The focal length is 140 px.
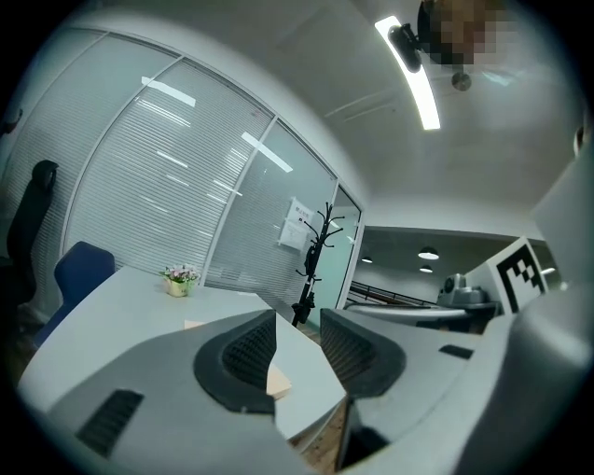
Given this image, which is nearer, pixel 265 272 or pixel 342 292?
pixel 265 272

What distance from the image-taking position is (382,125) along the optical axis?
172.8 cm

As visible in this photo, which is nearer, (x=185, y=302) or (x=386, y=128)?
(x=185, y=302)

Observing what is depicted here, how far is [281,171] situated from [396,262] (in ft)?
19.64

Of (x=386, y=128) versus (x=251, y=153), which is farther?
(x=386, y=128)

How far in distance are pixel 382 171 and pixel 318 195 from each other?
77.44 inches

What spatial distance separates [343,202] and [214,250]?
1.80m

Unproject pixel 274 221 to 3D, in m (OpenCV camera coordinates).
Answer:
(-0.199, -0.142, 1.234)

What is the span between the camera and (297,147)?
133.7 cm

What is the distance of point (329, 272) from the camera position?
1.95 metres

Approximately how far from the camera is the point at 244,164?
100.9cm

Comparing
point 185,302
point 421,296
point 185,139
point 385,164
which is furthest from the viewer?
point 421,296

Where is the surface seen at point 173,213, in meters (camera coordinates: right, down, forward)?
(-0.792, -0.158, 0.730)

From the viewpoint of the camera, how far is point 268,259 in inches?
48.01

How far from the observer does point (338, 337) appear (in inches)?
3.32

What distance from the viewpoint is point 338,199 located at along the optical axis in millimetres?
1925

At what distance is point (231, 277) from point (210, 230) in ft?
1.29

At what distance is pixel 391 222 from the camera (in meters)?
2.04

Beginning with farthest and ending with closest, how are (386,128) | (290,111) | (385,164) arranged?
(385,164)
(386,128)
(290,111)

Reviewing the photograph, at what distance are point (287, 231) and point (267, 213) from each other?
0.879 ft

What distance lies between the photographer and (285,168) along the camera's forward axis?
1.26 m

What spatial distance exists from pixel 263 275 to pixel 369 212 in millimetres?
2189

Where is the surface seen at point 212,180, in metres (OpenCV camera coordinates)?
(-0.601, -0.404, 0.870)
